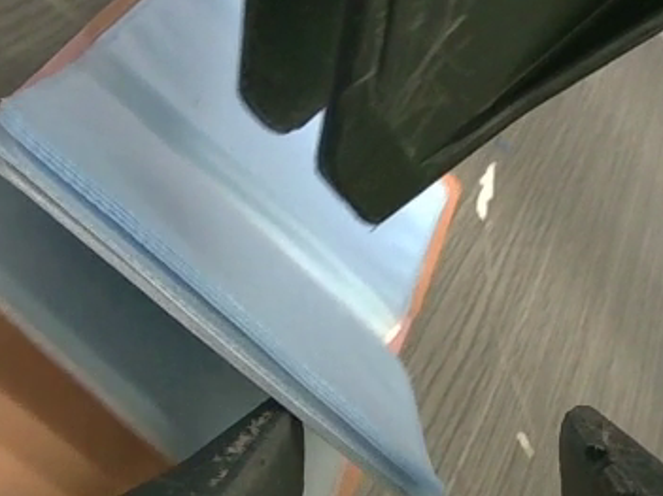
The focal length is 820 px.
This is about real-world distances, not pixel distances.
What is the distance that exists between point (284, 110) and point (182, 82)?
4.3 cm

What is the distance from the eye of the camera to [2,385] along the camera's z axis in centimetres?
14.4

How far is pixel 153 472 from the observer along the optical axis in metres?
0.155

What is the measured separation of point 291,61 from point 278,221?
0.043 m

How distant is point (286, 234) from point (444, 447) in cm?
7.4

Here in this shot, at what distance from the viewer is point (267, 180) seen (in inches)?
7.89

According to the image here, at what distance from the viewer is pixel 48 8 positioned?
0.190 m

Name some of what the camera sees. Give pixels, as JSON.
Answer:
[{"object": "pale-blue clear sleeves", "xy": [208, 259]}]

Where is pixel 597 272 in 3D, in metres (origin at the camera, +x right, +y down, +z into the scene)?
(0.106, 0.010, 0.314)

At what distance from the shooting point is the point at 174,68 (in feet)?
0.645

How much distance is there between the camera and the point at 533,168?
0.310m

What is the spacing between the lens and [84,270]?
0.157 metres

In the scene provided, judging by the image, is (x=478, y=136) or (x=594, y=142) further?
(x=594, y=142)

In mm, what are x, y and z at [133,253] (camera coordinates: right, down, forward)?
(-27, 1, 120)

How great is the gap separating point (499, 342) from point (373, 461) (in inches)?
4.84

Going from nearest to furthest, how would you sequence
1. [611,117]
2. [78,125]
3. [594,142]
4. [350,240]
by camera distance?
[78,125]
[350,240]
[594,142]
[611,117]

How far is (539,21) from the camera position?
117mm

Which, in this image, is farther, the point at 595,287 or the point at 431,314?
the point at 595,287
